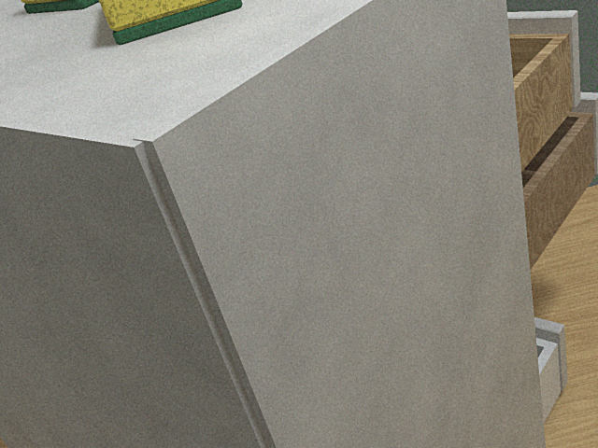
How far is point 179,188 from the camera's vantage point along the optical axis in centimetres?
20.5

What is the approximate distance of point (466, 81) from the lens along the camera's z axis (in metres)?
0.333

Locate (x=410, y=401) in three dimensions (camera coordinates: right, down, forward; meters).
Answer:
(0.057, 0.091, 0.344)

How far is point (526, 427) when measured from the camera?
1.606 feet

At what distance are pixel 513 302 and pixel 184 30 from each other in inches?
10.45

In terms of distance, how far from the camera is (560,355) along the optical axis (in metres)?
0.570

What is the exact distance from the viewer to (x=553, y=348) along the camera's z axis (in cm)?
56.1

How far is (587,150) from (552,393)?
0.684ft

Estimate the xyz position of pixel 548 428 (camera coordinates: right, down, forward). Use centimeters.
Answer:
(21.4, 17.6, 57.8)

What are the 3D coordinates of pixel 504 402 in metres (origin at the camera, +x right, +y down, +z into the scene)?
(0.136, 0.119, 0.446)

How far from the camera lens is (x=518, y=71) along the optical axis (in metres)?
0.500

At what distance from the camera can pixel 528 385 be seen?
478 millimetres

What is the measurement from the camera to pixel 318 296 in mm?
268

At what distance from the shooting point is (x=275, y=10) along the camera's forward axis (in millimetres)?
289

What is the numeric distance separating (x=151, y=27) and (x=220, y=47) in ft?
0.187
